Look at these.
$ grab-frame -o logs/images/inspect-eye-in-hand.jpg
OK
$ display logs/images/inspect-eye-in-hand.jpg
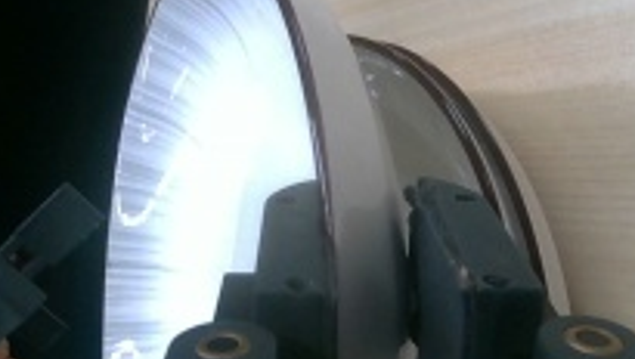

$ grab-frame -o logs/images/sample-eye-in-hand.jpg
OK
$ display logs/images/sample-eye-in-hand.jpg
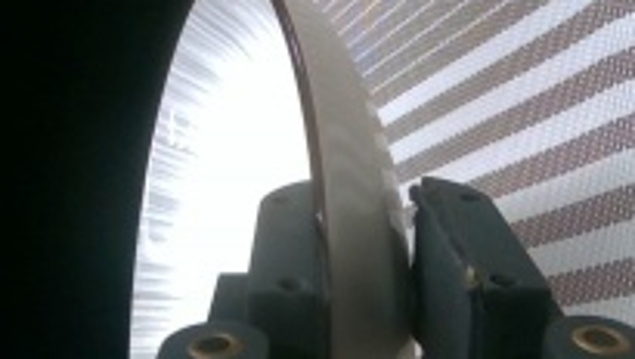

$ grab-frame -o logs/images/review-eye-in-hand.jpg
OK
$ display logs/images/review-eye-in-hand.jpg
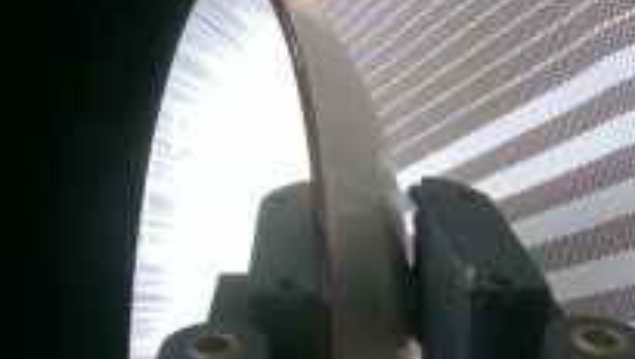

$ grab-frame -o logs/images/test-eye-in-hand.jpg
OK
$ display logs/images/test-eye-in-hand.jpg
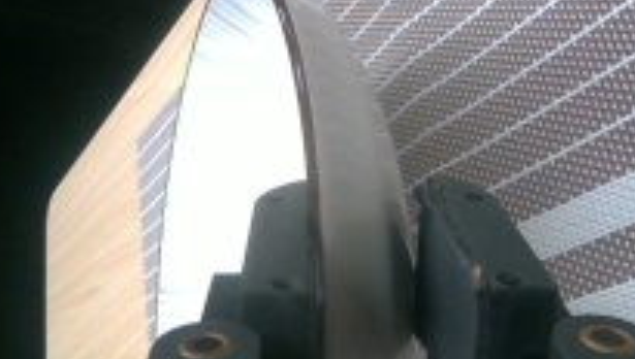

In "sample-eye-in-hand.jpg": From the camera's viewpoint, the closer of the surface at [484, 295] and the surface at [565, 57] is the surface at [484, 295].
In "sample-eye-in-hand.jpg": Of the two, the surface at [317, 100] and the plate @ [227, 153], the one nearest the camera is the surface at [317, 100].
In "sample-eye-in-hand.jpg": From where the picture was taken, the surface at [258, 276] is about 8.2 cm away.
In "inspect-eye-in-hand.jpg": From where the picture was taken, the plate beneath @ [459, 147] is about 13.3 cm away.
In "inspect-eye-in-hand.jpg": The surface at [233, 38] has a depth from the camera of 19.9 cm.
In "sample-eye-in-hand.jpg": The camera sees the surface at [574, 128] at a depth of 23.6 cm.
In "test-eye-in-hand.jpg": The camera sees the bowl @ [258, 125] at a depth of 20.7 cm.
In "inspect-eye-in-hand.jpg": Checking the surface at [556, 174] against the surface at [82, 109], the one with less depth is the surface at [556, 174].
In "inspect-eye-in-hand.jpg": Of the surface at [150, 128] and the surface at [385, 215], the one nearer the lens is the surface at [385, 215].
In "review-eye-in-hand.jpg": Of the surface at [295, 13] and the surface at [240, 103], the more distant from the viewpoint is the surface at [240, 103].
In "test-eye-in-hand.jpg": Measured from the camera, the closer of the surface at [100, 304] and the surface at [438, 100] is the surface at [438, 100].
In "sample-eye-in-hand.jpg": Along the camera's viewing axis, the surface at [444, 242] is 8.6 cm out.
